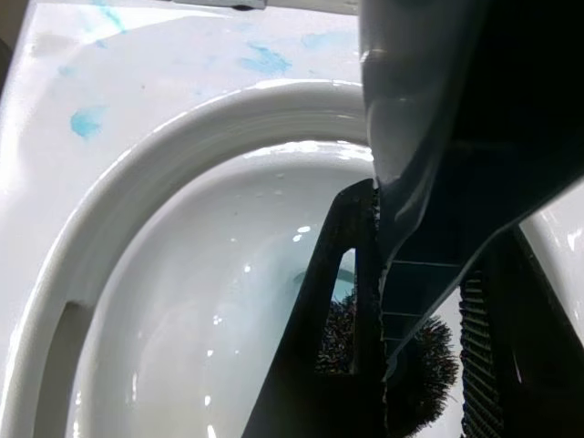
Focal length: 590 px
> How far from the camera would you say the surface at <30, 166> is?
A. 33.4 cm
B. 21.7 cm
A.
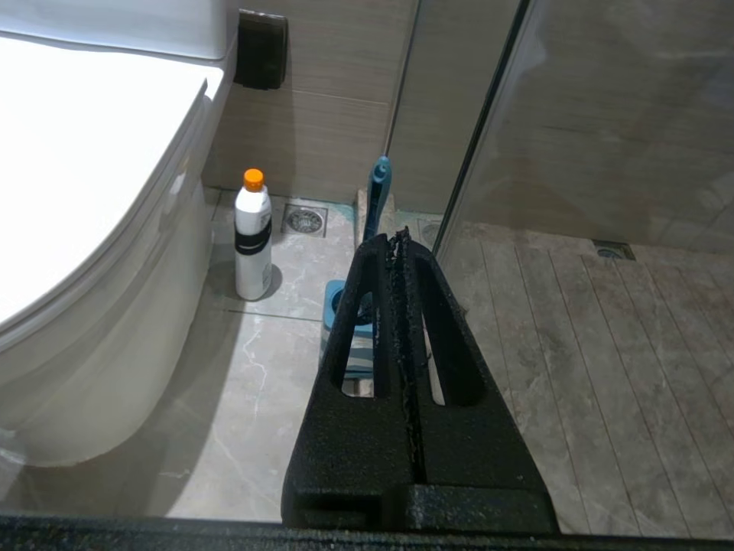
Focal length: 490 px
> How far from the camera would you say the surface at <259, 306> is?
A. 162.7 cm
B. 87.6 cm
B.
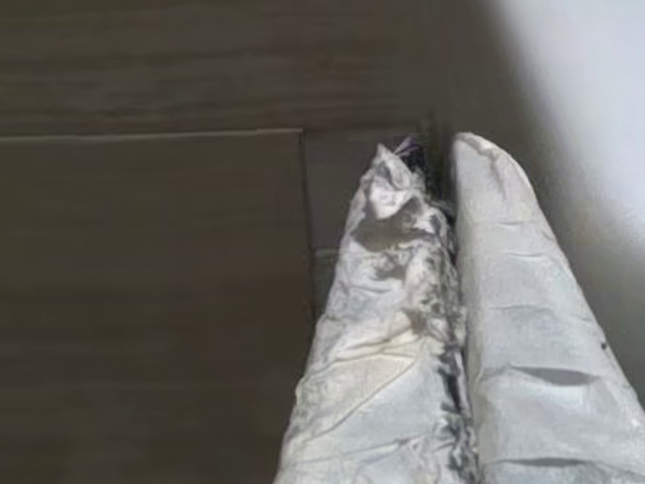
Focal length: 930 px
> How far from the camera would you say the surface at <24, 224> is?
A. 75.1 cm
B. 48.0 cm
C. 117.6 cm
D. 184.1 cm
B.
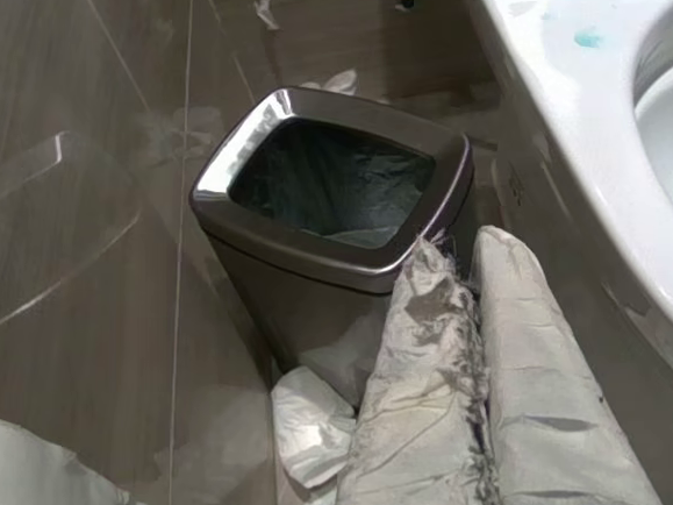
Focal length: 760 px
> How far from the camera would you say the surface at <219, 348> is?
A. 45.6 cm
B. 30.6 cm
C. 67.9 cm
C.
